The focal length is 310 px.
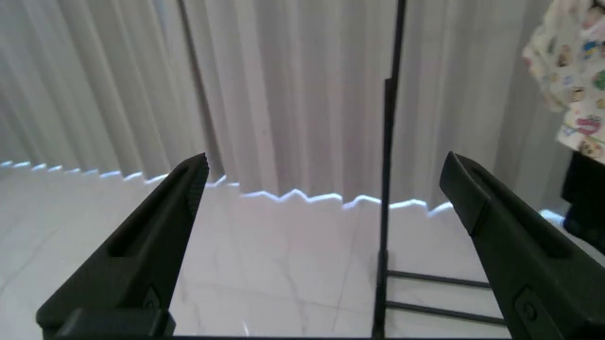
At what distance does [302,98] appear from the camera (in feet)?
4.881

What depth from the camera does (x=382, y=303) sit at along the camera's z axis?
3.343ft

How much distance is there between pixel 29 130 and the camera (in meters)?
2.093

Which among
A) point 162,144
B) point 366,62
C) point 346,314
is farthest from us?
point 162,144

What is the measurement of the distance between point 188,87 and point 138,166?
0.720m

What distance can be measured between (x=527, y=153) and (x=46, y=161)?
9.741 ft

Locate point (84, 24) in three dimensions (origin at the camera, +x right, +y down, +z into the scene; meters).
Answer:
(-1.157, -0.770, 1.623)

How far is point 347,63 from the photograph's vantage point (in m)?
1.379

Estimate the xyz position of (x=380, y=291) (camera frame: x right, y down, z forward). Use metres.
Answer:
(0.270, 0.422, 1.054)

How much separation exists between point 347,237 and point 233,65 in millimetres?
991

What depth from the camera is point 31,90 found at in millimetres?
1910

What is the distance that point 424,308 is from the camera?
101.4 centimetres

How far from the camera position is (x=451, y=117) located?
1376mm

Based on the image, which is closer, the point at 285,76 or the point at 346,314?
the point at 346,314

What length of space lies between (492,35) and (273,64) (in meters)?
0.915

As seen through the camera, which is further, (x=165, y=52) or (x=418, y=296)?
(x=165, y=52)

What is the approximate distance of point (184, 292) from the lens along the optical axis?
115.1 cm

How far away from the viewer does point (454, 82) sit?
1.300 m

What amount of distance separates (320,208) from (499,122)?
0.895 metres

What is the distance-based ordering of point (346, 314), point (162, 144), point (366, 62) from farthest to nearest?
point (162, 144)
point (366, 62)
point (346, 314)

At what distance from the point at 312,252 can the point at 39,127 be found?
2071mm

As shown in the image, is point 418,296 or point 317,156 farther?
point 317,156

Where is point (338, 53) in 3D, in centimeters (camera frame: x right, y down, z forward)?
(16.4, -51.2, 136.6)
